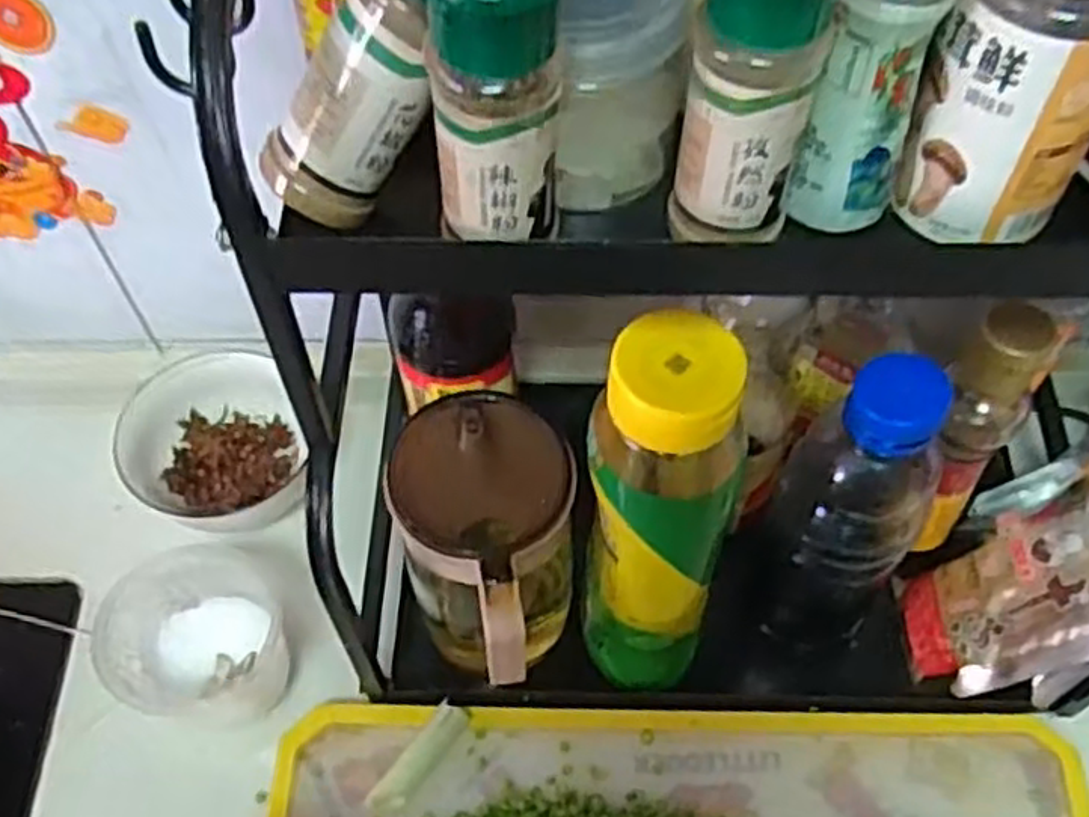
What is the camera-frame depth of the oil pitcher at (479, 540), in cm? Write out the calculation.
Opposite edges: (493, 393), (493, 688)
Physical span parallel to the image plane ≈ 14.9 cm
Span in the image = 688 - 393 = 295 px
Focal length ≈ 980 px
Distance = focal length · physical span / span in the image = 980 · 14.9 / 295 = 49.5 cm
